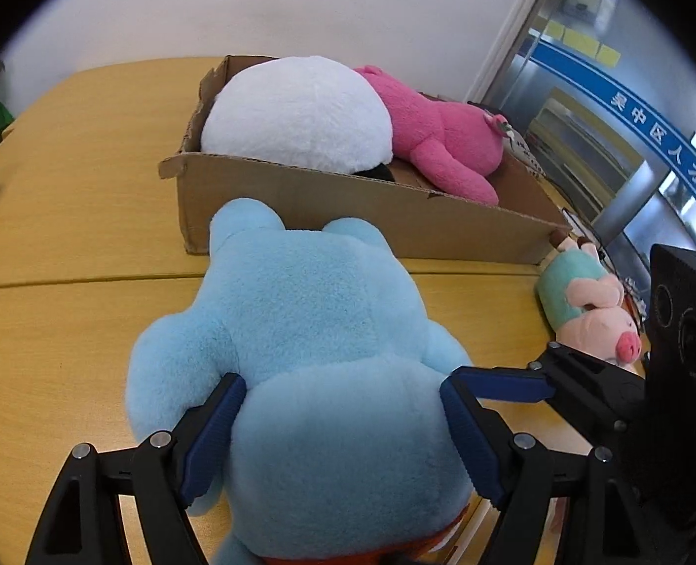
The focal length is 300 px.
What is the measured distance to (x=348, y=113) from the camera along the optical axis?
170mm

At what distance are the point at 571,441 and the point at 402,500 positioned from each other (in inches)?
9.63

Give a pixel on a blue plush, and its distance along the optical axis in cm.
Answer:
(322, 364), 11.1 cm

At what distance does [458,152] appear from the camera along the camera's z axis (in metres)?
0.361

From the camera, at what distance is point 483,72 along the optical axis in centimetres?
81.7

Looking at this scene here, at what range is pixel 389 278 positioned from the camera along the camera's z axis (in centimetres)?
13.9

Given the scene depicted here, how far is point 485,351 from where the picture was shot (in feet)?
0.774

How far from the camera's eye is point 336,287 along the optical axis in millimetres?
126

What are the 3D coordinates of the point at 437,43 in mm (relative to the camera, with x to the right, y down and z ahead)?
(289, -770, 713)

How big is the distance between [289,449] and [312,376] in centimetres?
2.8

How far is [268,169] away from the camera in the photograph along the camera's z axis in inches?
5.99

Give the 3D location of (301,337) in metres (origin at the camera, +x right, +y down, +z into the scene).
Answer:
(-0.018, 0.021, 0.114)

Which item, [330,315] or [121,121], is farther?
[121,121]

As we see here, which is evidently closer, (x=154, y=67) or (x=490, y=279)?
(x=490, y=279)

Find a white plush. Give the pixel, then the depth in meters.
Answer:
[297,112], 0.159 meters

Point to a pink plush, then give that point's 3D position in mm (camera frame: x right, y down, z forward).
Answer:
(445, 147), at (129, -179, 357)

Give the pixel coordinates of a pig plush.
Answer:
(583, 309)

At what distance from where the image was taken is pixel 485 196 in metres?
0.359

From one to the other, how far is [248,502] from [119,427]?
98 millimetres

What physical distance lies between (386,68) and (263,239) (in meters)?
0.925

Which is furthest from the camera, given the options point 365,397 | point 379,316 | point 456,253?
point 456,253
